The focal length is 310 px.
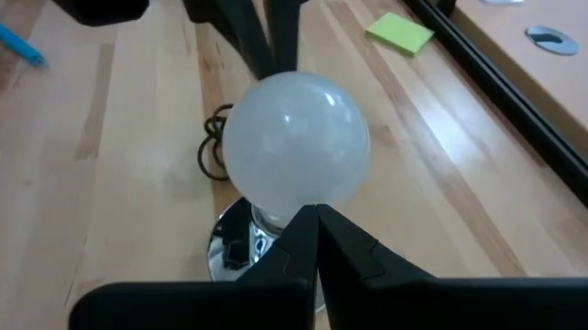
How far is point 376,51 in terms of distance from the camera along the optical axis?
0.40m

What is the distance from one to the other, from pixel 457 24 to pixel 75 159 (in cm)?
53.6

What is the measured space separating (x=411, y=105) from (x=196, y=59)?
0.810ft

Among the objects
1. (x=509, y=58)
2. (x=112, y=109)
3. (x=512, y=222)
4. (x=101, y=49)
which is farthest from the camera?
(x=509, y=58)

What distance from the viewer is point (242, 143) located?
0.12 m

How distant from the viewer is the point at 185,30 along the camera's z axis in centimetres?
38.3

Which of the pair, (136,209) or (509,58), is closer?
(136,209)

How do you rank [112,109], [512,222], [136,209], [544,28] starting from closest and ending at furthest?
[136,209], [512,222], [112,109], [544,28]

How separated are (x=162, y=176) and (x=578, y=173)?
0.38 m

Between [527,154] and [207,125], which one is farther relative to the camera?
[527,154]

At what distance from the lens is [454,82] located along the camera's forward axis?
379mm

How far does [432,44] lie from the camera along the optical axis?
0.42m

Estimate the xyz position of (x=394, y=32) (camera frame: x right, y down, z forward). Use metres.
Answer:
(0.137, -0.182, 0.423)

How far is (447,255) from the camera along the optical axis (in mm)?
243

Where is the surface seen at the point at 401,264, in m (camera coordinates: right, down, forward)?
(0.023, 0.021, 0.066)

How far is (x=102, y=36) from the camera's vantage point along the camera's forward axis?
358 millimetres

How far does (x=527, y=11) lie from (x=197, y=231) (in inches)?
24.03

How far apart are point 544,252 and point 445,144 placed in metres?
0.12

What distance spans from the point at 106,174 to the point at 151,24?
0.745 ft

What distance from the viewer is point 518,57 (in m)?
0.42

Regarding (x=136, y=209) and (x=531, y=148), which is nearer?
(x=136, y=209)

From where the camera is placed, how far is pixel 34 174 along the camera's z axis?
24.5 cm

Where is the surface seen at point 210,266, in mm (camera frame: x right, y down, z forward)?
(-59, 71, 216)
